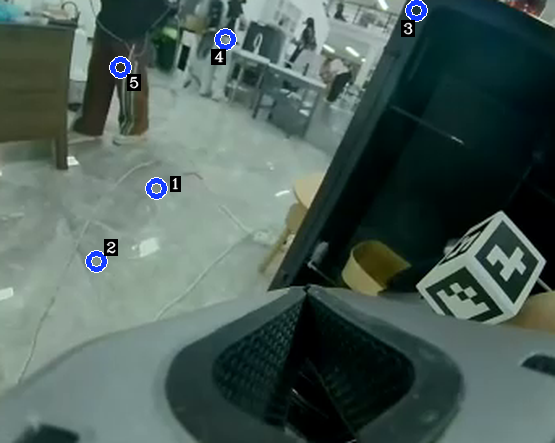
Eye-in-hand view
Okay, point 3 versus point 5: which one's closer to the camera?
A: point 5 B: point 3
B
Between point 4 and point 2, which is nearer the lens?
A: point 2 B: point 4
A
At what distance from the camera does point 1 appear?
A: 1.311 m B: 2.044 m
A
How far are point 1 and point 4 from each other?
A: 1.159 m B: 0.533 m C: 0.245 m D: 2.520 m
D
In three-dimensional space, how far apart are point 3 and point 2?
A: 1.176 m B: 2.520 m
A
